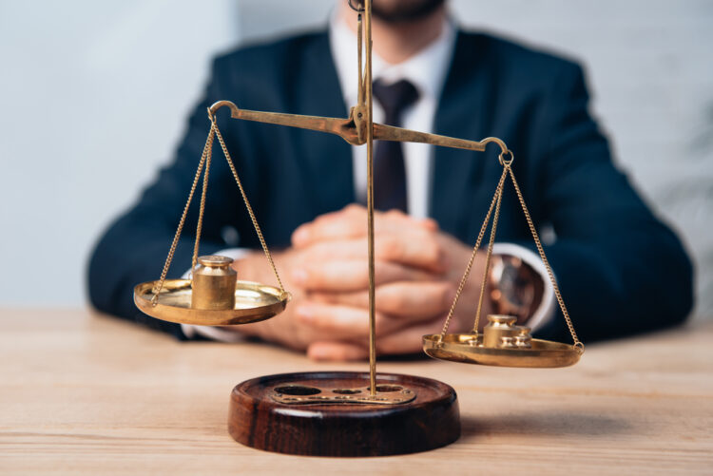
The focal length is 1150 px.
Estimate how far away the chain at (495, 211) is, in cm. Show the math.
Opposite edges: (476, 143), (476, 333)
True span ≈ 10.3 cm
Span in the image = 333 − 143 = 190 px
Distance = focal length × true span / span in the image = 1150 × 10.3 / 190 = 62.3 cm
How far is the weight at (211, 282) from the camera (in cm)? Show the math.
Opposite edges: (213, 255), (213, 310)
True span ≈ 3.1 cm
Span in the image = 310 − 255 = 55 px
Distance = focal length × true span / span in the image = 1150 × 3.1 / 55 = 64.8 cm
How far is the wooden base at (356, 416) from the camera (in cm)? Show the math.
Opposite edges: (227, 413), (459, 413)
True span ≈ 12.7 cm
Span in the image = 459 − 227 = 232 px
Distance = focal length × true span / span in the image = 1150 × 12.7 / 232 = 63.0 cm
